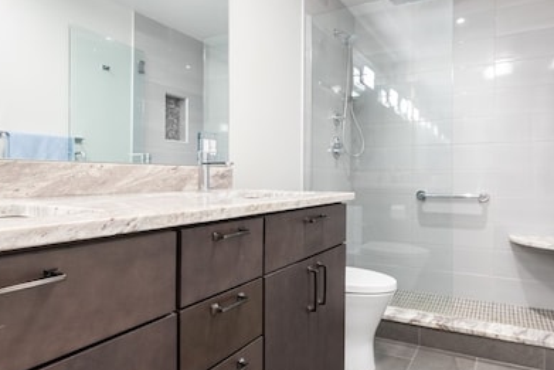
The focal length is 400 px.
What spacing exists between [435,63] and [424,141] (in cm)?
53

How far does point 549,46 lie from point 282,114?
6.43ft

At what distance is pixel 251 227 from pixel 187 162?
2.46ft

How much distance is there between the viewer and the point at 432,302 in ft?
8.98

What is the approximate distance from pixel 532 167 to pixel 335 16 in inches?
69.5

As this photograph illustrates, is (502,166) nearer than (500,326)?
No

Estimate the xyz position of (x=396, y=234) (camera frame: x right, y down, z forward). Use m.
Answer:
(0.84, 0.34, 2.81)

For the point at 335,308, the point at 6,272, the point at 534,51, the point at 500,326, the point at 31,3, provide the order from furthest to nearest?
the point at 534,51, the point at 500,326, the point at 335,308, the point at 31,3, the point at 6,272

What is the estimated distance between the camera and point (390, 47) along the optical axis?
276cm

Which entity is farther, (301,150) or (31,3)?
(301,150)

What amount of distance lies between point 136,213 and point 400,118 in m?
2.38

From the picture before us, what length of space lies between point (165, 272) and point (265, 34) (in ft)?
5.66

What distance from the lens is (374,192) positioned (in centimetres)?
288

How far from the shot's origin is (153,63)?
159cm

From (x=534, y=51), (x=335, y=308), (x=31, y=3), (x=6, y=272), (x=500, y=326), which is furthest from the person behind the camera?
(x=534, y=51)

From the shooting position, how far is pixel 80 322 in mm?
682

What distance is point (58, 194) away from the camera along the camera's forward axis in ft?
4.15

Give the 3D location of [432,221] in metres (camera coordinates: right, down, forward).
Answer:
(1.13, 0.26, 2.88)

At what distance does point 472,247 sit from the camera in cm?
298

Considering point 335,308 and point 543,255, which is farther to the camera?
point 543,255

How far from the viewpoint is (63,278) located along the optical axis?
650mm

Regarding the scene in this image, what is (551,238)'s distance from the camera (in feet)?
8.69

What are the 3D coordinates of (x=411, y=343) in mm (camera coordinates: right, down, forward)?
(805, 933, 2420)
